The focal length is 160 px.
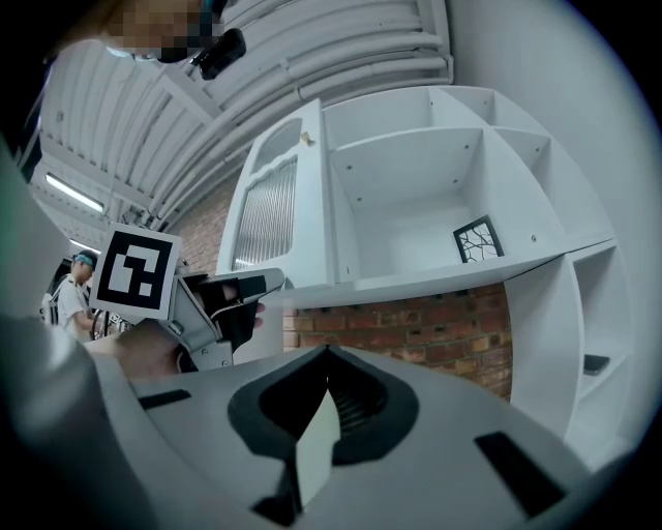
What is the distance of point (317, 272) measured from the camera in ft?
0.69

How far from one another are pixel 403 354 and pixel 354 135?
0.79 metres

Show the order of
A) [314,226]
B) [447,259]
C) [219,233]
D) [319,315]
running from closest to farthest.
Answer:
1. [314,226]
2. [447,259]
3. [319,315]
4. [219,233]

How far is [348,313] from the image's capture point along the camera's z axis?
1.626 feet

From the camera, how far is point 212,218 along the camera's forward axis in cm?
104.3

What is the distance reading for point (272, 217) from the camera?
0.30 meters

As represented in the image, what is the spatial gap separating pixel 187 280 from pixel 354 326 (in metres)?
0.46

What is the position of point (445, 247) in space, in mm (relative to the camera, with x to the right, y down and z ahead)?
(323, -55, 387)

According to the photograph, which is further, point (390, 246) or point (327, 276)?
point (390, 246)

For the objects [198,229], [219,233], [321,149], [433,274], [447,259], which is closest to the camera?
[433,274]

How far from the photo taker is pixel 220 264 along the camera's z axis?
0.32 m

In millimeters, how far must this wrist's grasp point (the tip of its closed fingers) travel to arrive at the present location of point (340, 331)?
414

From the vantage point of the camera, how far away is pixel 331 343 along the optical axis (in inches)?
19.15

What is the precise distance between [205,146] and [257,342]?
1637 millimetres

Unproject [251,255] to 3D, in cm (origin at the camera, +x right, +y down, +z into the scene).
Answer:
(-16.2, -2.4, 29.6)

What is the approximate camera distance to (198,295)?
10.5 cm

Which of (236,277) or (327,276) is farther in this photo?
(327,276)

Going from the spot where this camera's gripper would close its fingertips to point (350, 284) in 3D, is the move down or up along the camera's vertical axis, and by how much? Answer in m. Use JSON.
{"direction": "up", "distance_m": 0.029}

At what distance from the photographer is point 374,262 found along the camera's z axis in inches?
17.74

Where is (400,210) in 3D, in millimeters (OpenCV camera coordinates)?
(222, -182, 463)

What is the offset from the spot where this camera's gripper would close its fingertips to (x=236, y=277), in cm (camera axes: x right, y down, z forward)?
(-8.1, -4.3, 2.4)

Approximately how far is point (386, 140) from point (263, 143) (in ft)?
1.41

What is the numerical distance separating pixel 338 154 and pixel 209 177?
157.5 cm

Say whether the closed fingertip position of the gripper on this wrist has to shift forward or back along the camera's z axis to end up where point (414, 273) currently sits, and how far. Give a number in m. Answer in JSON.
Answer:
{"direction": "forward", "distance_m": 0.082}

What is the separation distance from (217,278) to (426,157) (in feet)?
1.58

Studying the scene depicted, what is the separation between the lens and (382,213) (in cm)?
48.2

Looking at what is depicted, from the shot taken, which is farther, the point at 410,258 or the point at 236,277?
the point at 410,258
